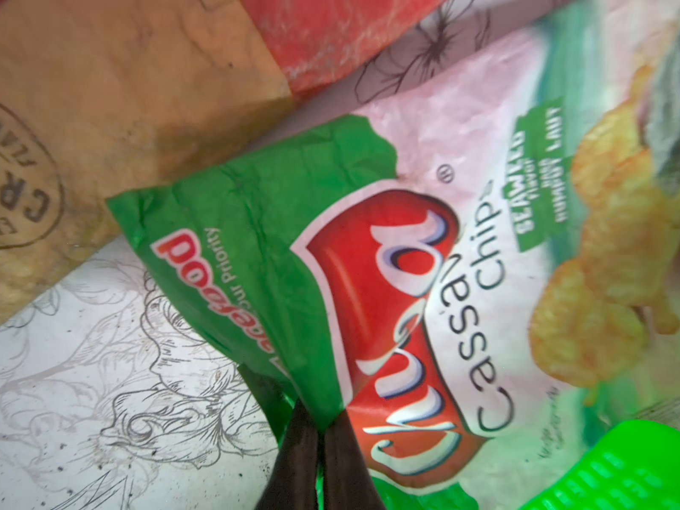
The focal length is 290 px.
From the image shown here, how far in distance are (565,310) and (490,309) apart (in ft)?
0.13

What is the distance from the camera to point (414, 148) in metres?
0.09

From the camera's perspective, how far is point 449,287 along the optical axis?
0.10 metres

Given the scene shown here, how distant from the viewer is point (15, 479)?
118 millimetres

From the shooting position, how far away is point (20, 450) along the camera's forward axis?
115 mm

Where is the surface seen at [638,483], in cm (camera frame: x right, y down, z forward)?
(12.9, 9.3, 13.5)

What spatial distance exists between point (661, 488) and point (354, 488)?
15.4 cm

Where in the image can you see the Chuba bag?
[390, 274]

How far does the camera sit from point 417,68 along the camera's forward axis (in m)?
0.10

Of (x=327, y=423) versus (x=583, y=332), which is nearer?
(x=327, y=423)

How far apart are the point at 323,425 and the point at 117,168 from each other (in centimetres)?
9.2

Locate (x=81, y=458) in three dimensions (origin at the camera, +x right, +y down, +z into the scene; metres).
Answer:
(-0.115, 0.085, 0.121)

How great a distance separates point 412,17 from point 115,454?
7.79 inches

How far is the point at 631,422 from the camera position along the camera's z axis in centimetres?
15.4

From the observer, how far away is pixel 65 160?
78mm

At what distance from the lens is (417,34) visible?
0.325ft

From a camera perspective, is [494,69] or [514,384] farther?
[514,384]
